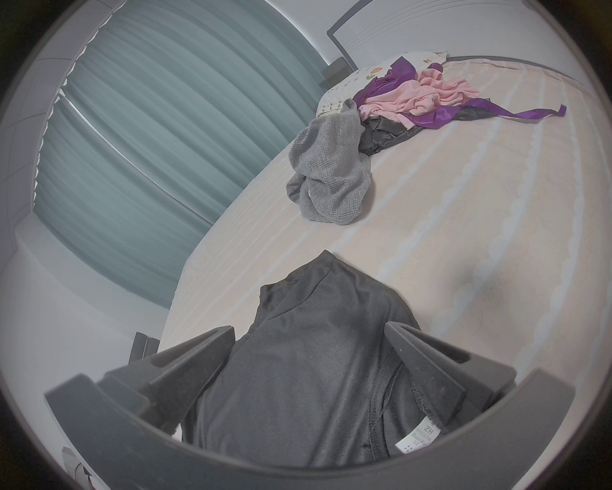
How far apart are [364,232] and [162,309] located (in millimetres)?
2835

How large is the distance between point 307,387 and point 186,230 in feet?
5.641

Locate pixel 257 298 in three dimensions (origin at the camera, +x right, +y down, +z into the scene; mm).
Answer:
(-88, 96, 285)

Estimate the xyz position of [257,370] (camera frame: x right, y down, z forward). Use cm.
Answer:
(-6.8, 17.6, 19.4)

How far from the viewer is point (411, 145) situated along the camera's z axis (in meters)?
0.238

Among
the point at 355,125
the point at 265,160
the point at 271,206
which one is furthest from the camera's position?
the point at 265,160

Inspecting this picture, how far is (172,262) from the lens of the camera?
4.973ft

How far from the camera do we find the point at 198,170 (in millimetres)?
1144

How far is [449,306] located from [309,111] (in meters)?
1.557

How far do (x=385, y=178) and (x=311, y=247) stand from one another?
165mm

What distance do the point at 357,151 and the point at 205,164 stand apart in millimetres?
1355

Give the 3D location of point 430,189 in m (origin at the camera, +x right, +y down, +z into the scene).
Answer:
(0.160, -0.072, 0.175)

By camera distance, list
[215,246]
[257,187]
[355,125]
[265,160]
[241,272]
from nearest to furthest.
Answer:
1. [355,125]
2. [241,272]
3. [215,246]
4. [257,187]
5. [265,160]

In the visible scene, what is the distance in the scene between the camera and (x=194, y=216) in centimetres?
134.0

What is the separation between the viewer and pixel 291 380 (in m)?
0.158

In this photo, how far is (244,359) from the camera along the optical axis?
0.219 metres

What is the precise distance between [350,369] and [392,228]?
16.1 centimetres

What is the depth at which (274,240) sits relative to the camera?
355 millimetres

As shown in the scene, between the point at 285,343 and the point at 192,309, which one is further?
the point at 192,309

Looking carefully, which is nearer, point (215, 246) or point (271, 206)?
point (271, 206)

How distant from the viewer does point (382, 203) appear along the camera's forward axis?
21.7 centimetres

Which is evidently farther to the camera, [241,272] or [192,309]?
[192,309]

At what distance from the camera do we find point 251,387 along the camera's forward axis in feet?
0.596
